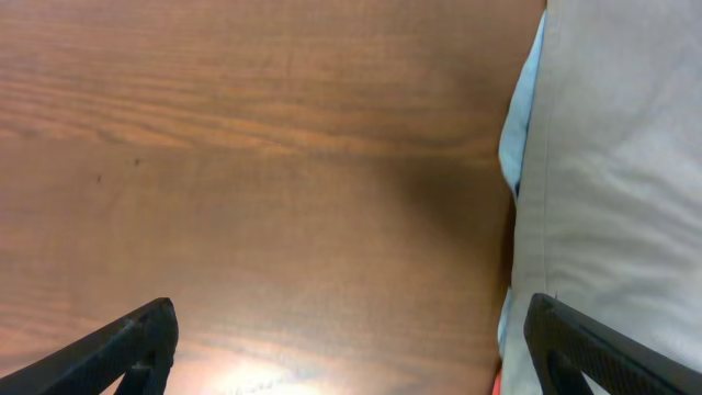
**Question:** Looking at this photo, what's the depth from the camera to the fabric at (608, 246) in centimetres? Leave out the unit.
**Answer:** 27.2

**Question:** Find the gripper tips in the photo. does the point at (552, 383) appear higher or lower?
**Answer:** lower

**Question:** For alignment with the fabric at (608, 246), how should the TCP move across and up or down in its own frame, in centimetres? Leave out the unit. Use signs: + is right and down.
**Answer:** 19.9, 7.7

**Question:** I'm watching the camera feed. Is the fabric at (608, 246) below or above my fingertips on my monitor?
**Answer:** above

